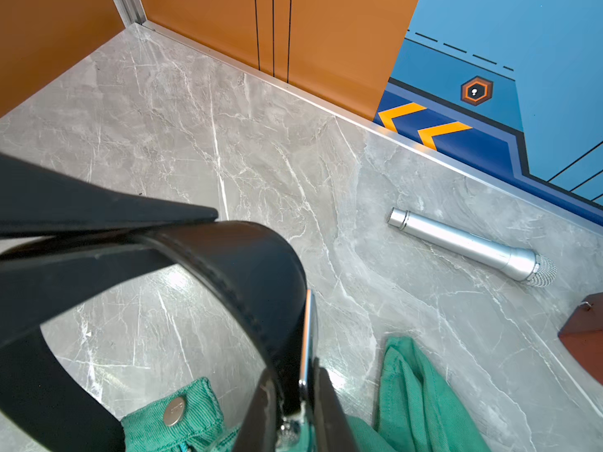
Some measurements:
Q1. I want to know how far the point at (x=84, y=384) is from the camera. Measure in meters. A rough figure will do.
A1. ~0.33 meters

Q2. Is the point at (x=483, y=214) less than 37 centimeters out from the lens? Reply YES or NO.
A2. NO

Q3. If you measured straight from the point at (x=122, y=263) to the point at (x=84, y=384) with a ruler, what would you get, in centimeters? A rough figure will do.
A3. ~38 centimeters

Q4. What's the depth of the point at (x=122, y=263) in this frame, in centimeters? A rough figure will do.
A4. ~7 centimeters

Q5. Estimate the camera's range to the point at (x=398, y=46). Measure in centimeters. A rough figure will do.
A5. ~45 centimeters

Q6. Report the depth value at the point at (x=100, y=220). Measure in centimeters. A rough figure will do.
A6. ~7 centimeters

